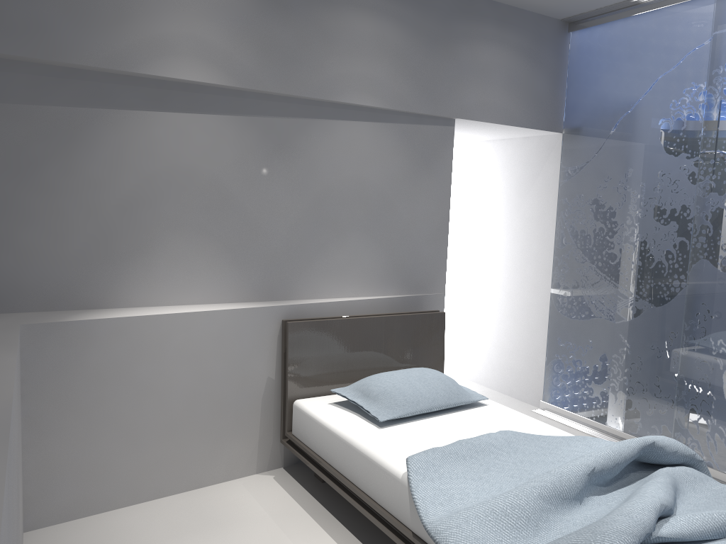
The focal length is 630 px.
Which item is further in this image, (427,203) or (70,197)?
(427,203)

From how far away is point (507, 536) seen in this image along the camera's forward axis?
1.90 m

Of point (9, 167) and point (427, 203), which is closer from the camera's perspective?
point (9, 167)

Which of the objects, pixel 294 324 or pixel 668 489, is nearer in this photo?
pixel 668 489

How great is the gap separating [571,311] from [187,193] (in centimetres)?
270

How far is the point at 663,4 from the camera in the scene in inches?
146

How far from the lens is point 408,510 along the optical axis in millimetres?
2369

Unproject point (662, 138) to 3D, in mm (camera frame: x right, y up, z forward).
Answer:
(1780, 794, 3737)

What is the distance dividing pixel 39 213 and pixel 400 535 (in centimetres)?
208

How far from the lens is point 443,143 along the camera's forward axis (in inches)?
154

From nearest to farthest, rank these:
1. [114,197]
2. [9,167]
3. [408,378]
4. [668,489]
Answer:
1. [668,489]
2. [9,167]
3. [114,197]
4. [408,378]

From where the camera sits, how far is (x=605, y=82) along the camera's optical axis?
407 centimetres

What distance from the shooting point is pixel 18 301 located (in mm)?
2806

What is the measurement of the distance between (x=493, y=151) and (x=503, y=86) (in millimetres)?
998

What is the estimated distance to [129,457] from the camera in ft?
9.55

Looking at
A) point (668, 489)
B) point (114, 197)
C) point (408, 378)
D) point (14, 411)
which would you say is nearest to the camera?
point (14, 411)

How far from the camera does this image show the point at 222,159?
3203 millimetres

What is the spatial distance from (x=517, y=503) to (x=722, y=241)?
223 centimetres

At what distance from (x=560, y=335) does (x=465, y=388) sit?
1343 millimetres

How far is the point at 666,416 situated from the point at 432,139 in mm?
2176

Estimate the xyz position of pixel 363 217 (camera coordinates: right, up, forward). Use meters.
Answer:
(0.00, 0.32, 3.67)

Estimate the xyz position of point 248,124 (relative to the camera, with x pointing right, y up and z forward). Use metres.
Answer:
(-0.59, 0.76, 3.25)

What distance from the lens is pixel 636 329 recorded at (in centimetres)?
391
